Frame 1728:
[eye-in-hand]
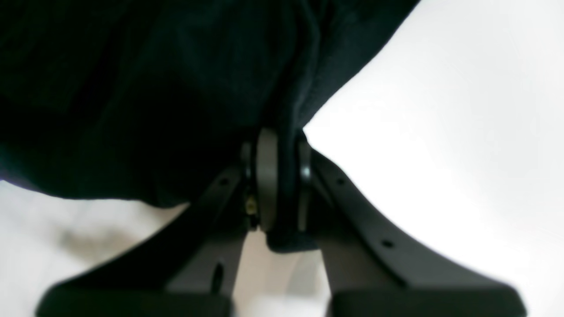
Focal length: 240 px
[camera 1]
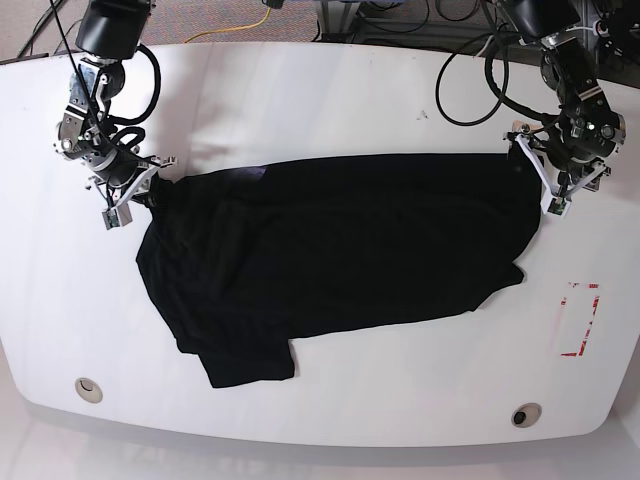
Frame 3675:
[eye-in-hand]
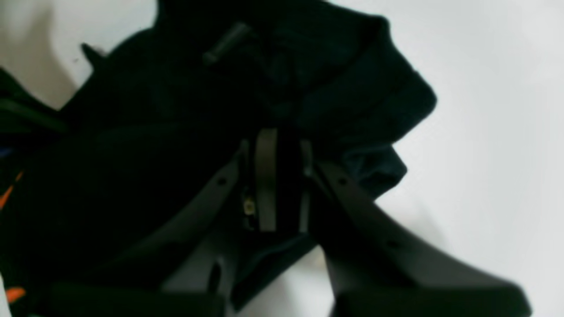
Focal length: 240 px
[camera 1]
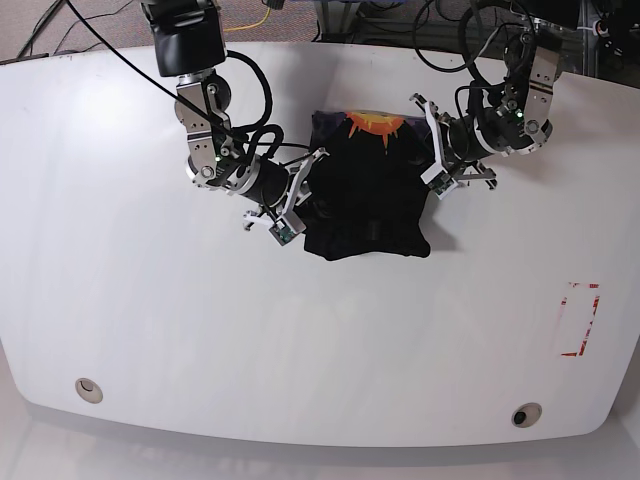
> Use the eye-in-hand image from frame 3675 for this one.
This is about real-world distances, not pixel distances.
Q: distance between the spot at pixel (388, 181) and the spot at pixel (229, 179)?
85 mm
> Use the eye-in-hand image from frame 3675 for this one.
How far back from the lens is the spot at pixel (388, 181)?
126 mm
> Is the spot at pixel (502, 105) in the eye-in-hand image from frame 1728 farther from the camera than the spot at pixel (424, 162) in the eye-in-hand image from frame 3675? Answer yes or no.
no
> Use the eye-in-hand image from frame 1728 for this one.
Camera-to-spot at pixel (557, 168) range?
95 mm
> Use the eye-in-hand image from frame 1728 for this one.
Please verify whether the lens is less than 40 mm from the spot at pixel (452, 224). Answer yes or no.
no
